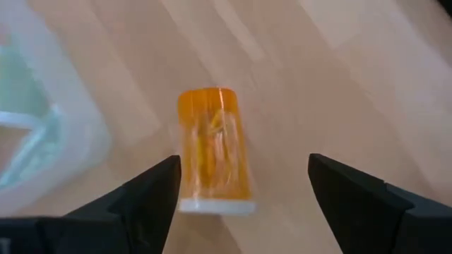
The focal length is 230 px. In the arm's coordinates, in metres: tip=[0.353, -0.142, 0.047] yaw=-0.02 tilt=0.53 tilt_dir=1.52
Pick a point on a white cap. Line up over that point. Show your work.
White cap: at (215, 207)
Going straight down, the gripper lands at: (243, 167)
Gap right in the image ≈ -0.016 m
Gap up in the image ≈ -0.020 m
Image right, in the arm's axes = (cos(yaw), sin(yaw)) = (cos(-0.02), sin(-0.02)) = (1.000, -0.020)
Image up, in the arm's axes = (-sin(yaw), cos(yaw)) = (0.020, 1.000)
Move = gap right × image right + gap up × image up = -0.016 × (1.000, -0.020) + (-0.020) × (0.020, 1.000) = (-0.016, -0.020) m
Goal = tip + move = (0.353, -0.142) + (-0.016, -0.020) = (0.337, -0.162) m
Distance to move = √((-0.016)² + (-0.020)²) = 0.026 m
Already lined up (within 0.02 m)? 0.026 ≥ 0.02, so no
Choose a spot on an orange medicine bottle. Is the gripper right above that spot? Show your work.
Orange medicine bottle: at (211, 149)
Going straight down, the gripper lands at: (243, 167)
Gap right in the image ≈ -0.018 m
Gap up in the image ≈ 0.010 m
Image right, in the arm's axes = (cos(yaw), sin(yaw)) = (cos(-0.02), sin(-0.02)) = (1.000, -0.020)
Image up, in the arm's axes = (-sin(yaw), cos(yaw)) = (0.020, 1.000)
Move = gap right × image right + gap up × image up = -0.018 × (1.000, -0.020) + 0.010 × (0.020, 1.000) = (-0.018, 0.010) m
Goal = tip + move = (0.353, -0.142) + (-0.018, 0.010) = (0.335, -0.132) m
Distance to move = √((-0.018)² + 0.010²) = 0.021 m
Lined up (within 0.02 m)? 0.021 ≥ 0.02, so no
